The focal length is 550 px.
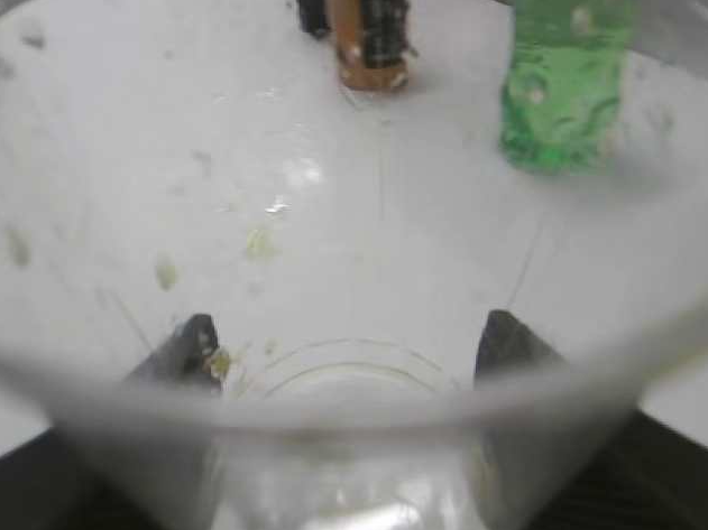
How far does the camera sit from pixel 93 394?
0.160 meters

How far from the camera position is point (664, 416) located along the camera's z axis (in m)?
0.168

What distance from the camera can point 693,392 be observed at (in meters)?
0.173

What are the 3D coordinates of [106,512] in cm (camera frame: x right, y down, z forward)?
(-2.7, 2.7, 6.2)

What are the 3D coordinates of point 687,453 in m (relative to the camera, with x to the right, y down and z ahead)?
(0.043, 0.025, 0.073)

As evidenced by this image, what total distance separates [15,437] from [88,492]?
0.476 feet

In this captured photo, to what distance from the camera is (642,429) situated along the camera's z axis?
7.9cm

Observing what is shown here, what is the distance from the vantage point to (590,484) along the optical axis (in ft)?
0.249

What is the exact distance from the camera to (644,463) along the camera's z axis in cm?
7.0

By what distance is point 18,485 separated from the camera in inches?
2.45

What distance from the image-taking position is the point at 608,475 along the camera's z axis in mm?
71

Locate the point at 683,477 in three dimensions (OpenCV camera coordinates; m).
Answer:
(0.039, 0.025, 0.066)

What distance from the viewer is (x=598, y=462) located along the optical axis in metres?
0.074
